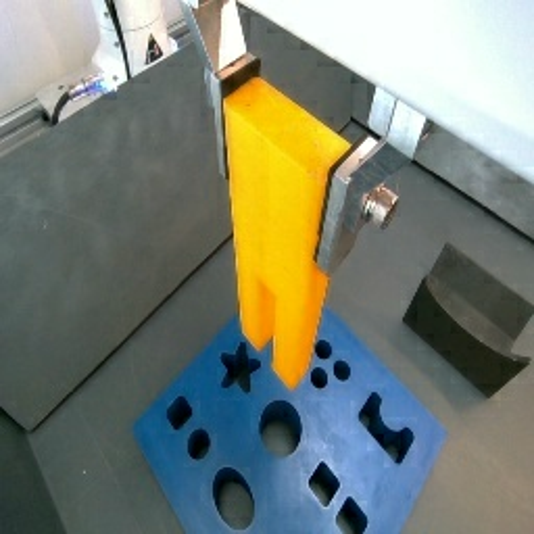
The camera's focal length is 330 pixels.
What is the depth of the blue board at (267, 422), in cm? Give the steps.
Real size ~ 30.6 cm
Edges: (138, 422), (437, 422)
Apparent size = 437 - 138 = 299 px
Distance = focal length * real size / apparent size = 330 * 30.6 / 299 = 33.8 cm
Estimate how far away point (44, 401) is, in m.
0.379
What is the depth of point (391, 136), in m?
0.098
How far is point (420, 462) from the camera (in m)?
0.315
